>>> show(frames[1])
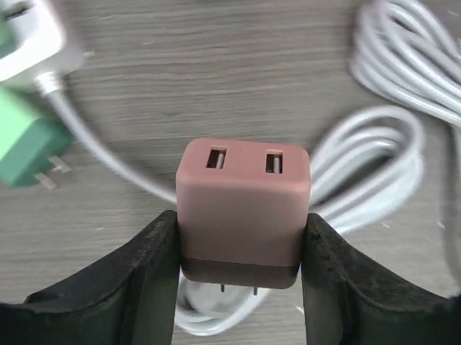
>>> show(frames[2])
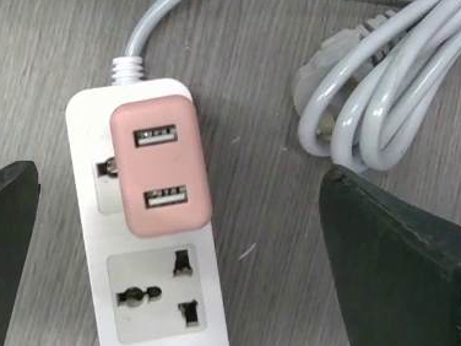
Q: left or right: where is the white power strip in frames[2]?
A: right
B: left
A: B
